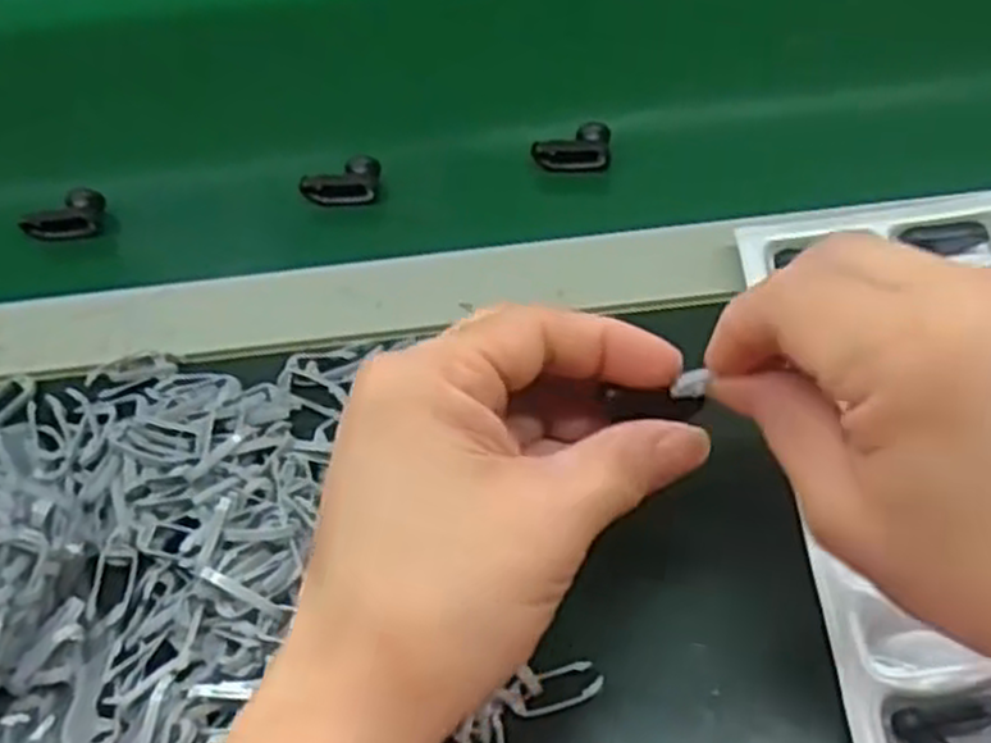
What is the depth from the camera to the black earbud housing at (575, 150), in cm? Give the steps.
Edges: (529, 150), (611, 150)
True size across the view ≈ 3.8 cm
Size in pixels = 611 - 529 = 82 px
Focal length ≈ 1020 px
Distance from the camera = focal length × true size / size in pixels = 1020 × 3.8 / 82 = 47.3 cm
